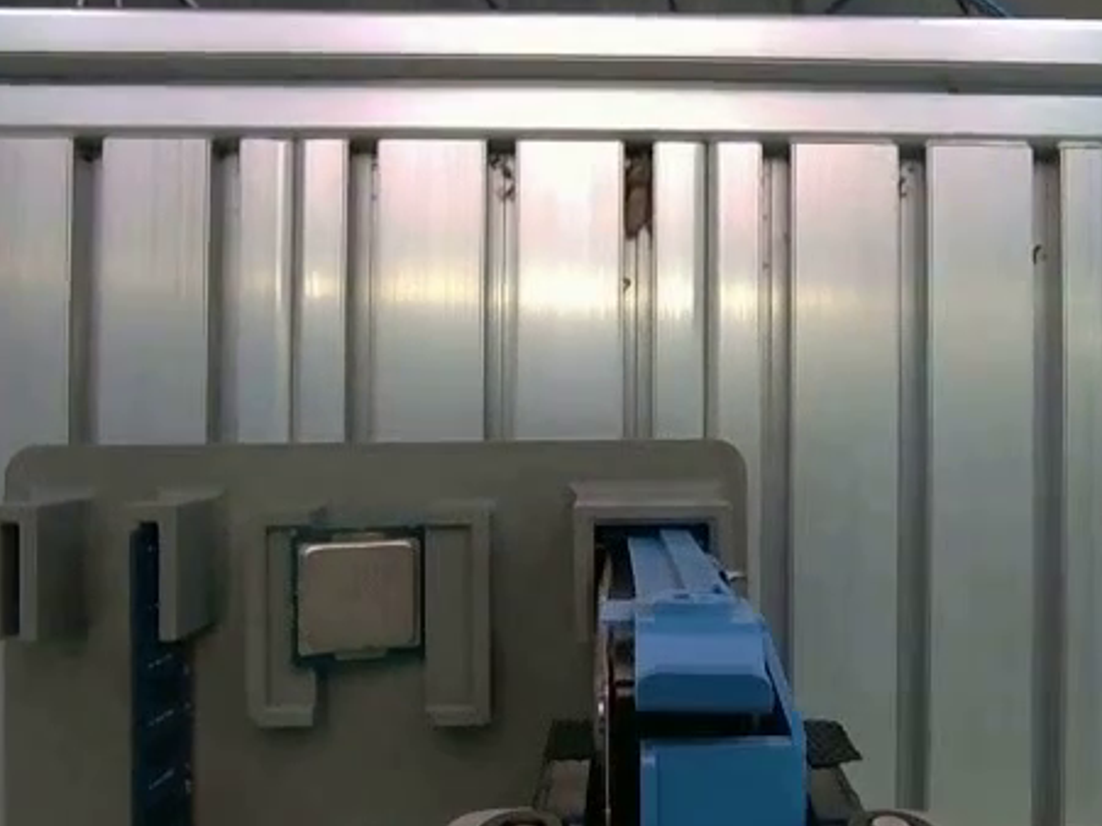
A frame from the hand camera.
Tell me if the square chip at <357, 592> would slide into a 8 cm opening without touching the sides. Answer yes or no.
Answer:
Yes.
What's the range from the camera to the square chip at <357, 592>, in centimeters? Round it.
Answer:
26 cm.
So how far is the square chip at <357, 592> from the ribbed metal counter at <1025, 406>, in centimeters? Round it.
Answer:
20 cm.
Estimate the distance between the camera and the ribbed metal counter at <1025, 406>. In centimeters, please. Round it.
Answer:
28 cm.
